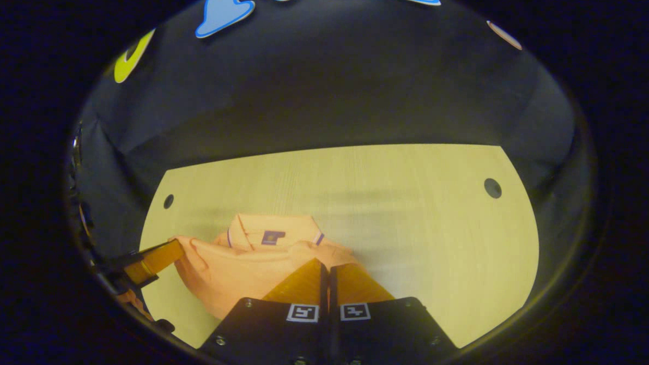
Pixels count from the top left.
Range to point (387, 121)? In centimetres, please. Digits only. 31.4
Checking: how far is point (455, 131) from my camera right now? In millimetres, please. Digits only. 304
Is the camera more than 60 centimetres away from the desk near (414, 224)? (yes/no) No
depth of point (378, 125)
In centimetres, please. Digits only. 32.4
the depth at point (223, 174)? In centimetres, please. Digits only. 41.0
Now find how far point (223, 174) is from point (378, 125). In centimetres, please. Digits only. 40.1
